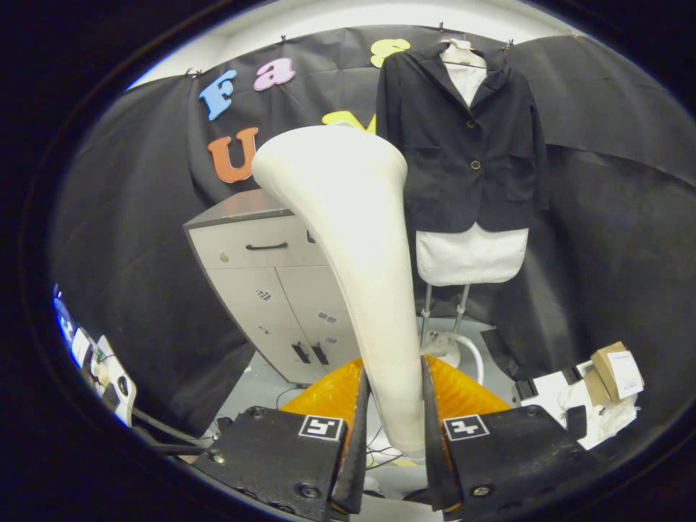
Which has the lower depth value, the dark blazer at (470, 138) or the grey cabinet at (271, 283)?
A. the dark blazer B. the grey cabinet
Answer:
A
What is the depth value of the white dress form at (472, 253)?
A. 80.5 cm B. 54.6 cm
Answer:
B
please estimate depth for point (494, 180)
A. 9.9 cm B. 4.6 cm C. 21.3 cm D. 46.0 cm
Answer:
D
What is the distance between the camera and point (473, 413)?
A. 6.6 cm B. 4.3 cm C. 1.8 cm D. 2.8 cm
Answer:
A
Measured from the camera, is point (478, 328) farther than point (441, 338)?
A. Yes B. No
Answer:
A
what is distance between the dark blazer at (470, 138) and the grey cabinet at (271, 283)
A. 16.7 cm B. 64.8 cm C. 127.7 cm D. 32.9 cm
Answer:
B
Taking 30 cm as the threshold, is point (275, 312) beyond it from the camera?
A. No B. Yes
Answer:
B
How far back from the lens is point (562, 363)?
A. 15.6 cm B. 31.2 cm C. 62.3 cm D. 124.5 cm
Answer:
C
